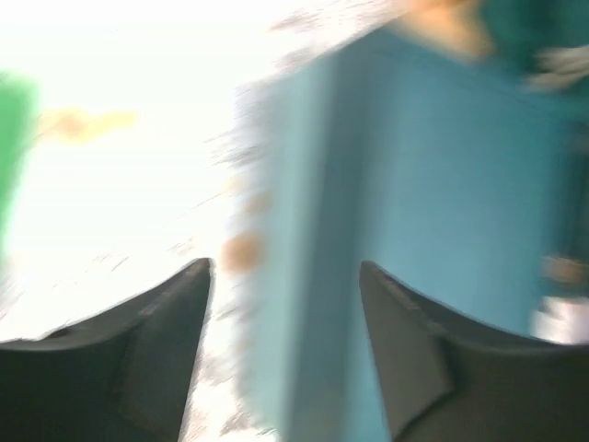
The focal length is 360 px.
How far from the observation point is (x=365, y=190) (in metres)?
0.234

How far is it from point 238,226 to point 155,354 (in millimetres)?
264

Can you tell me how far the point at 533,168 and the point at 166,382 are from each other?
0.325 metres

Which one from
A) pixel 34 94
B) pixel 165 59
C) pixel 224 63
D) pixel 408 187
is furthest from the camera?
pixel 224 63

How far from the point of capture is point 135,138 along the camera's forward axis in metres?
0.300

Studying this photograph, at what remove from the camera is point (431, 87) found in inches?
9.34

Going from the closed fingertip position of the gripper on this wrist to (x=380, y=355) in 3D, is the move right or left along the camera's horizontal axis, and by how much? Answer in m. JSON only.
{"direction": "right", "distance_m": 0.031}

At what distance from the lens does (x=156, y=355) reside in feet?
0.293

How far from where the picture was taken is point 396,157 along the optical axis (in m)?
0.230

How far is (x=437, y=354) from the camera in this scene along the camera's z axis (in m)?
0.071

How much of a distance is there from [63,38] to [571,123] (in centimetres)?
42.7

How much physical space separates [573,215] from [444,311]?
560 millimetres

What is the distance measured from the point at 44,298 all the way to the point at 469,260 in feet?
1.080

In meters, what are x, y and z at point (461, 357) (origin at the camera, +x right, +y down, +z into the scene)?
(0.030, 0.023, 0.061)

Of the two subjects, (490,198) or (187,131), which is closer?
(490,198)

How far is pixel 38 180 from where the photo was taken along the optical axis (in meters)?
0.270

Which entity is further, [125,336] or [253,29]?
[253,29]

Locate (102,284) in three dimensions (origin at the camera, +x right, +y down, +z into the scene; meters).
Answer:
(-0.154, 0.050, 0.298)

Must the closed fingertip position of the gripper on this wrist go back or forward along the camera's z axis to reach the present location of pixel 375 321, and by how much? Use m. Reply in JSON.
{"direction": "back", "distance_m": 0.029}

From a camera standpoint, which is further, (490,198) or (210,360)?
(210,360)

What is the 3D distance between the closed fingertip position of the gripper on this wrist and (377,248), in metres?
0.100

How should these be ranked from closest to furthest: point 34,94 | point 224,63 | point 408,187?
point 408,187
point 34,94
point 224,63

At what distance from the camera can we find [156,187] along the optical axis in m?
0.311

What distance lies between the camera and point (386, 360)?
10.8 centimetres

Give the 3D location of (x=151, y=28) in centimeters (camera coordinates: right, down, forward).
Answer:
(-11.3, -16.3, 29.8)

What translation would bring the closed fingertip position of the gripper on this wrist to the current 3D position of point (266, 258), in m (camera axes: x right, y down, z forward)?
(-0.020, 0.016, 0.215)

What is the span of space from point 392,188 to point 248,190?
0.160m
